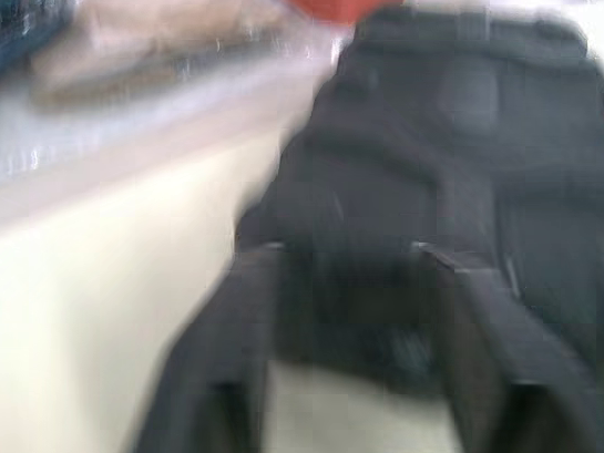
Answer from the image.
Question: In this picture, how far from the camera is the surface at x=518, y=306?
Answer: 2.9 in.

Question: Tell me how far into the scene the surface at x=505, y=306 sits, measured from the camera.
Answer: 2.8 in.

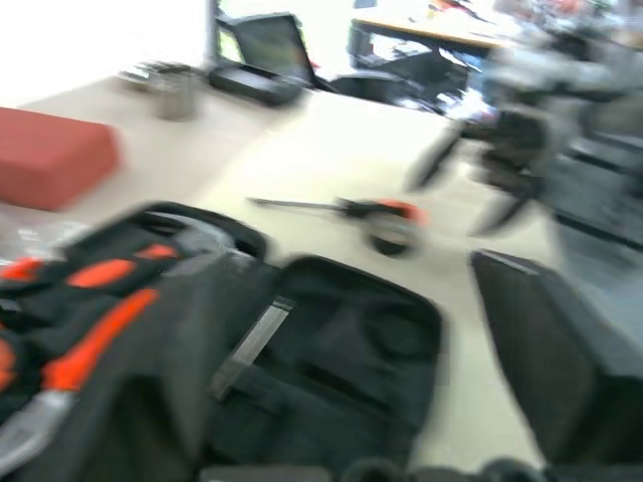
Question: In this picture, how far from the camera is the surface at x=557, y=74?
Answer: 12.2 in.

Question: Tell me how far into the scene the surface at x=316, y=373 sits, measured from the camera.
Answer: 9.8 in.

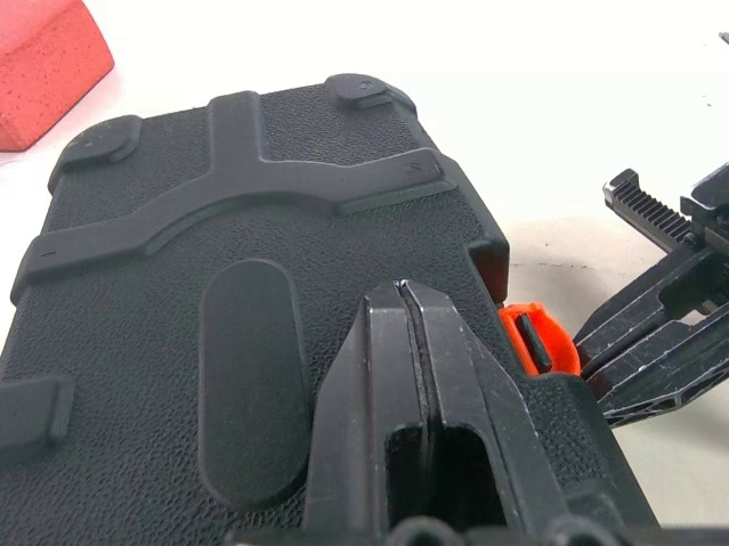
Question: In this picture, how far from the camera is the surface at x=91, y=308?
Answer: 4.4 in.

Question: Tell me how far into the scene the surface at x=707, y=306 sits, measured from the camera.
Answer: 4.9 in.

